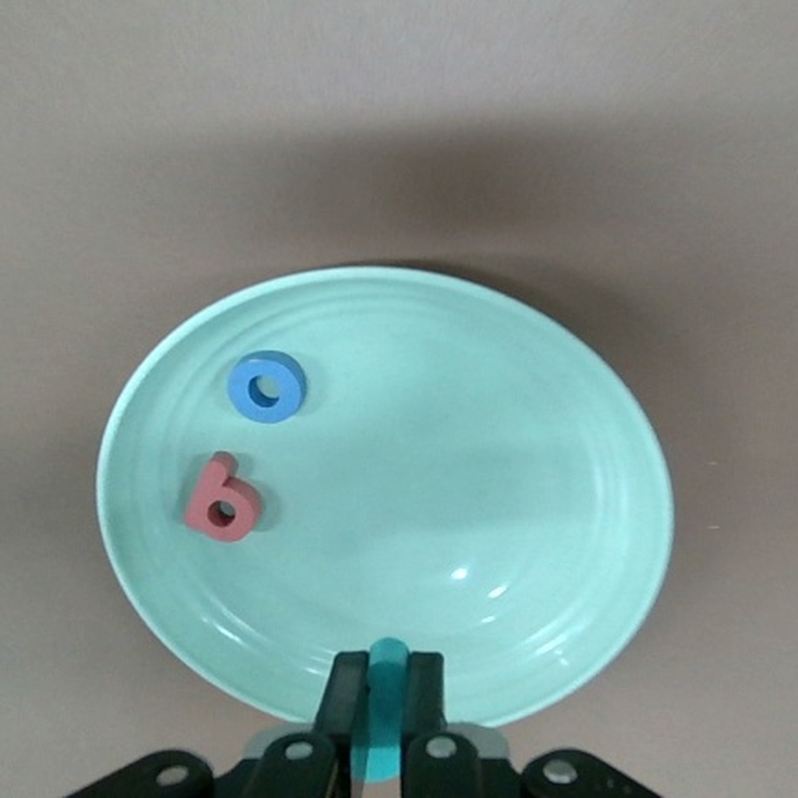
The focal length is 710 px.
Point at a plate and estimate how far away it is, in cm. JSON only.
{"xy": [465, 485], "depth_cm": 26.0}
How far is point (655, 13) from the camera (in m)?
0.193
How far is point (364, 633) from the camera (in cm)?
29.4
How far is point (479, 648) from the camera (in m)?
0.289
